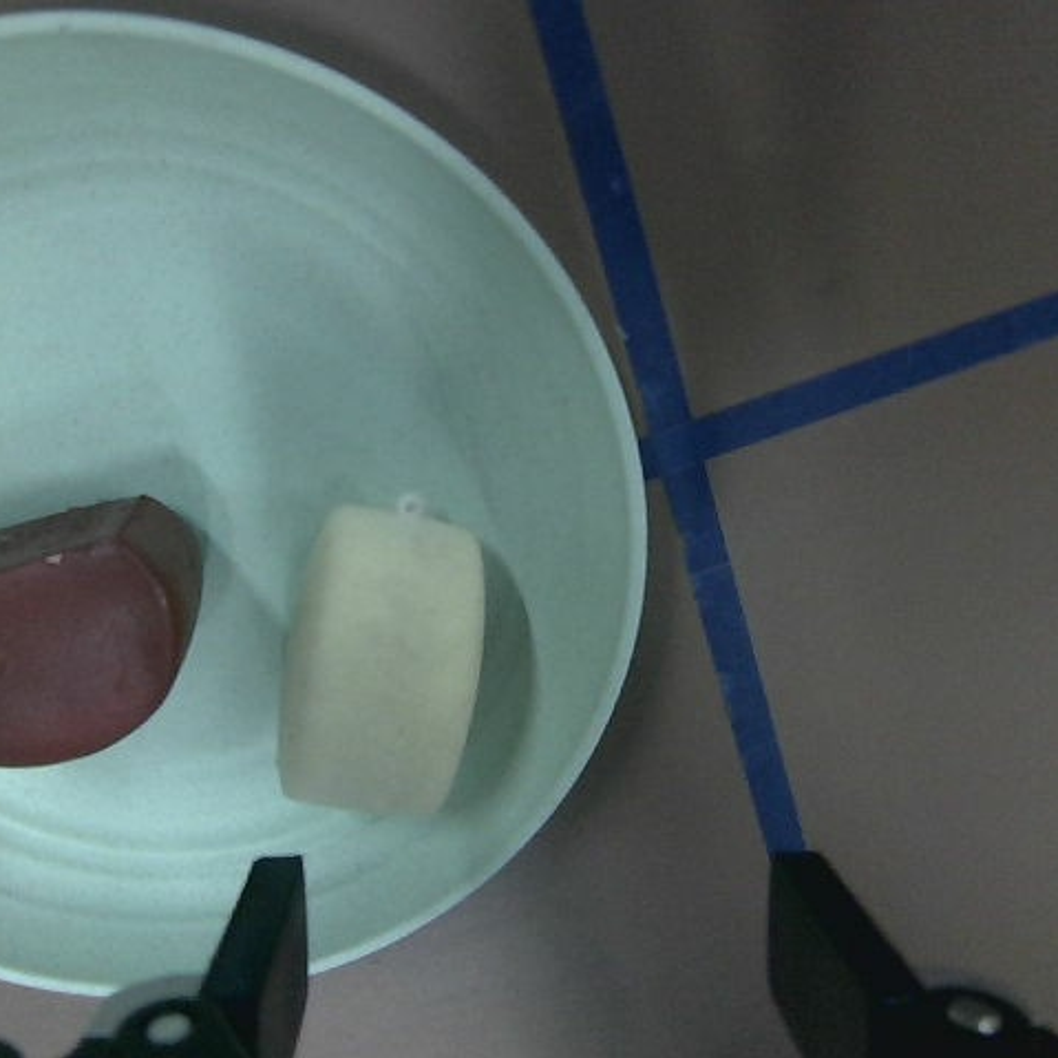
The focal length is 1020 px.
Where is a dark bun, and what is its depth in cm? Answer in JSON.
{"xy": [16, 657], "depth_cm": 18.5}
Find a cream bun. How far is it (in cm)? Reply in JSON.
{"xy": [389, 657], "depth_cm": 20.9}
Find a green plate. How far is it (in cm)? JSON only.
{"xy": [184, 197], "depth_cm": 19.6}
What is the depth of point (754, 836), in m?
0.259
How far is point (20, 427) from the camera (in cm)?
20.8
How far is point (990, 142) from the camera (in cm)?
21.0
